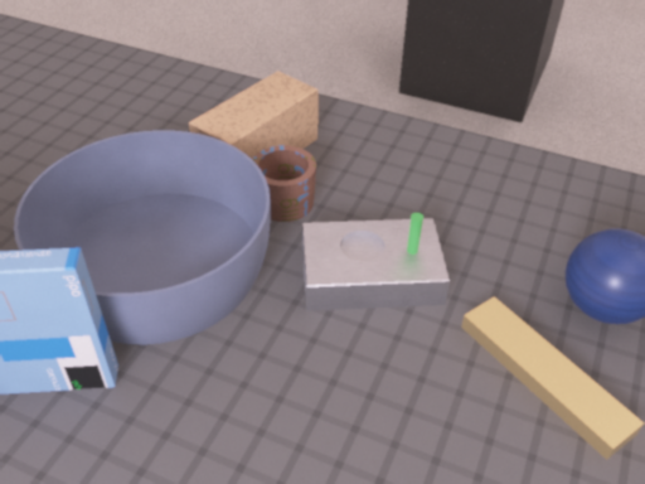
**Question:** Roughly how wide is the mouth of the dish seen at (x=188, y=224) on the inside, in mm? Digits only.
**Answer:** 124

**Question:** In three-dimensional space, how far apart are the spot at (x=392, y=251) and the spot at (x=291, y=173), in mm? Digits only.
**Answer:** 94

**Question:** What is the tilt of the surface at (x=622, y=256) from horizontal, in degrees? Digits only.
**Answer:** 23

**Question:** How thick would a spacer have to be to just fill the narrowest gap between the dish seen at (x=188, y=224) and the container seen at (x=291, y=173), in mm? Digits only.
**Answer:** 5

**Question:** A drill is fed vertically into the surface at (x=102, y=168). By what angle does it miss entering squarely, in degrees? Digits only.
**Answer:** 84

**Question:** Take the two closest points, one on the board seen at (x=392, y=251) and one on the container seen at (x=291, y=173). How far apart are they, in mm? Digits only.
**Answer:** 22

